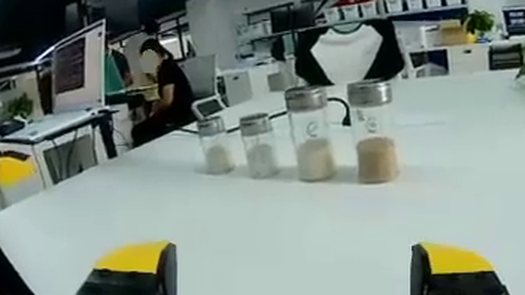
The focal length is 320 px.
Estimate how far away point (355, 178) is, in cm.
40.0
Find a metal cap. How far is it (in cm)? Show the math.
Pixel: (372, 93)
Edges: (348, 93), (391, 93)
Size in pixels = 391 - 348 = 43 px
True size ~ 5.1 cm
Depth = focal length * true size / size in pixels = 320 * 5.1 / 43 = 38.0 cm
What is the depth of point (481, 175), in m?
0.32
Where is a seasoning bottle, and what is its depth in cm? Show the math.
Pixel: (305, 100)
Edges: (304, 86), (316, 180)
Size in pixels = sqrt((316 - 304)**2 + (180 - 86)**2) = 95 px
True size ~ 12.5 cm
Depth = focal length * true size / size in pixels = 320 * 12.5 / 95 = 42.1 cm
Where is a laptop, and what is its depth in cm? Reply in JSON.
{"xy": [76, 55], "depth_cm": 78.1}
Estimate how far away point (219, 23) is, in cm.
556.7
